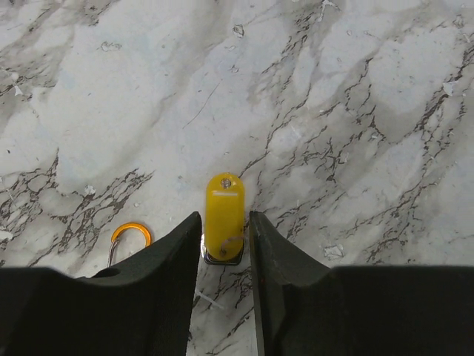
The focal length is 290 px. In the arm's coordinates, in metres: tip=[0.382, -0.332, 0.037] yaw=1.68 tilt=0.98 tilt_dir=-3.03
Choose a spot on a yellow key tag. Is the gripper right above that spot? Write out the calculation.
Yellow key tag: at (226, 190)
Where the gripper would land: (226, 217)
Gap right in the image ≈ 0.000 m
Gap up in the image ≈ 0.015 m
Image right, in the arm's axes = (cos(yaw), sin(yaw)) = (cos(1.68), sin(1.68)) = (-0.109, 0.994)
Image up, in the arm's axes = (-sin(yaw), cos(yaw)) = (-0.994, -0.109)
Move = gap right × image right + gap up × image up = 0.000 × (-0.109, 0.994) + 0.015 × (-0.994, -0.109) = (-0.015, -0.002) m
New position = tip + move = (0.382, -0.332) + (-0.015, -0.002) = (0.367, -0.334) m
Distance to move = √((-0.015)² + (-0.002)²) = 0.015 m
Lined up (within 0.02 m)? 0.015 < 0.02, so yes
